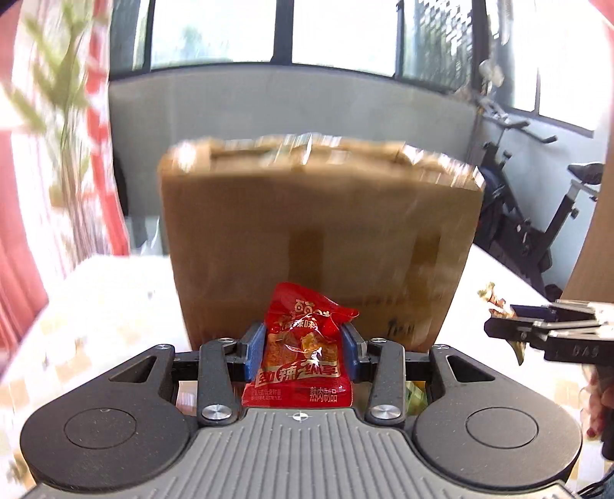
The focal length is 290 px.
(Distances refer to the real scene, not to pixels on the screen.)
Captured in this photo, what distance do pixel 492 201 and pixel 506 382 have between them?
5.384 feet

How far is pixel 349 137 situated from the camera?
4.762 feet

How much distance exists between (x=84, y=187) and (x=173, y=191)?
519 mm

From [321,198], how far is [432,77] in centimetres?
198.0

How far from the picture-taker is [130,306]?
377mm

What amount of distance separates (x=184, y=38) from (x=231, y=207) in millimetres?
1517

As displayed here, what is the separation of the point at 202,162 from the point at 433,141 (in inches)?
70.05

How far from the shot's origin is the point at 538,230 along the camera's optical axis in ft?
3.450

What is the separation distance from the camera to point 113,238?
65.9 cm

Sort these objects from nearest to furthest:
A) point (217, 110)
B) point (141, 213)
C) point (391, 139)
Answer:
point (217, 110) → point (141, 213) → point (391, 139)

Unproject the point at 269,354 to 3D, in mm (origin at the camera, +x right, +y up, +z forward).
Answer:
(-16, -48, 140)

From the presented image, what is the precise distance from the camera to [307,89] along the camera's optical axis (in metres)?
1.266

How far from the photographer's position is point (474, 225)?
240 mm

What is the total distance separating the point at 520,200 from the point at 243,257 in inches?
71.31

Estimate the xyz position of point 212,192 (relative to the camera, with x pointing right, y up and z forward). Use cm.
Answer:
(-6.6, 5.1, 20.6)

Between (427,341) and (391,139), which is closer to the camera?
(427,341)

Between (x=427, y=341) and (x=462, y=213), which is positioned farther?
(x=427, y=341)

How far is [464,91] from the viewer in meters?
1.470

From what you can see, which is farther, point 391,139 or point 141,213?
point 391,139

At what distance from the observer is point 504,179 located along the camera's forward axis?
1.248 m

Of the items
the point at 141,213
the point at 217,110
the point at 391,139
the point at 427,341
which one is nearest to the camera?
the point at 427,341

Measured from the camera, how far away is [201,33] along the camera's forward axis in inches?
42.79

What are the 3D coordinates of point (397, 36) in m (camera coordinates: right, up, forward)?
(0.609, 1.399, 1.313)
